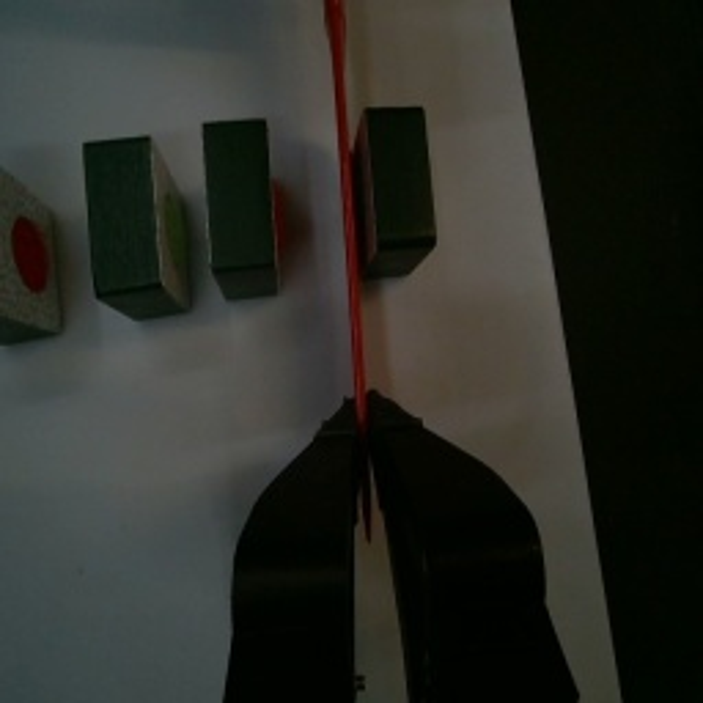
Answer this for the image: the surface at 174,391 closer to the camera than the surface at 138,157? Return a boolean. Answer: False
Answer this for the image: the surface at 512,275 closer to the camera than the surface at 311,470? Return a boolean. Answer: False
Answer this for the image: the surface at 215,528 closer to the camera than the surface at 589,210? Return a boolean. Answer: True
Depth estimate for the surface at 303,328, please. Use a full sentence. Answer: In this image, the depth of the surface at 303,328 is roughly 15.5 cm.
